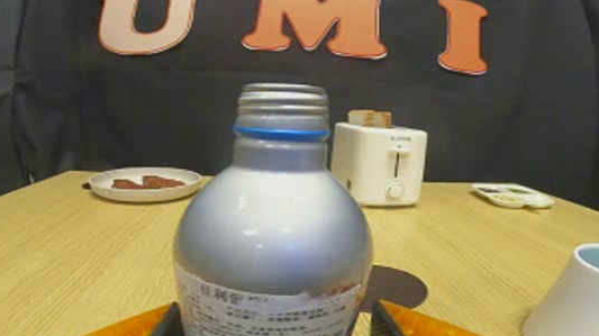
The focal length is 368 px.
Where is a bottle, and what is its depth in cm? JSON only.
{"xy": [272, 272], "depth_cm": 9.6}
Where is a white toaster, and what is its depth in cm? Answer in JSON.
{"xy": [380, 161], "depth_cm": 52.7}
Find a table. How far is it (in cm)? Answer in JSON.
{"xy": [12, 272], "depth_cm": 25.3}
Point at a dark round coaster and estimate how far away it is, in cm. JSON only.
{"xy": [396, 286], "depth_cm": 28.0}
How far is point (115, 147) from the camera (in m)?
0.788
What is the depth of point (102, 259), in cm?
30.4
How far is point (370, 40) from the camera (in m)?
0.685
